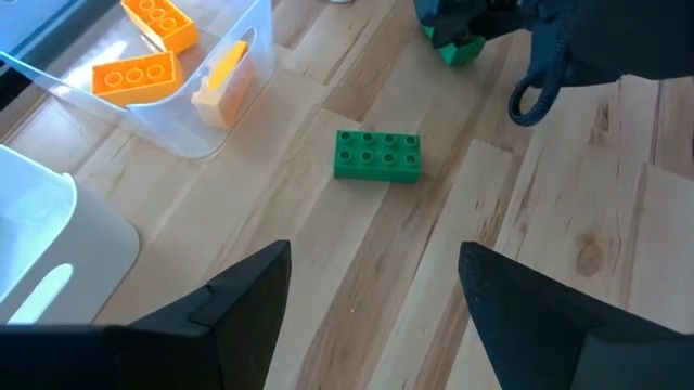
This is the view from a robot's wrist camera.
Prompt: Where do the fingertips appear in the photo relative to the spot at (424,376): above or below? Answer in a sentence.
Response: The fingertips appear above the spot at (424,376) in the photo.

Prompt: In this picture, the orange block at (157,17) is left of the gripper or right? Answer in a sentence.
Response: The orange block at (157,17) is positioned to the gripper's left.

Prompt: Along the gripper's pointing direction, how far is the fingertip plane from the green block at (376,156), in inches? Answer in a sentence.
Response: The remaining forward travel before the fingers are even with the green block at (376,156) is 6 in.

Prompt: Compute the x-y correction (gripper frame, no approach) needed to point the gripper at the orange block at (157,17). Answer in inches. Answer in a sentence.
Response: It's 7 in left and 4 in up in the gripper's frame.

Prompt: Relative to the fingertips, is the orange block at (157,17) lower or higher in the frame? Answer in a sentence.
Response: The orange block at (157,17) is higher in the frame.

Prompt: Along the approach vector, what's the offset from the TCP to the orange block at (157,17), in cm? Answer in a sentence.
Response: Counting only the direction the gripper points, the orange block at (157,17) is ahead of the jaw tips by 24 cm.

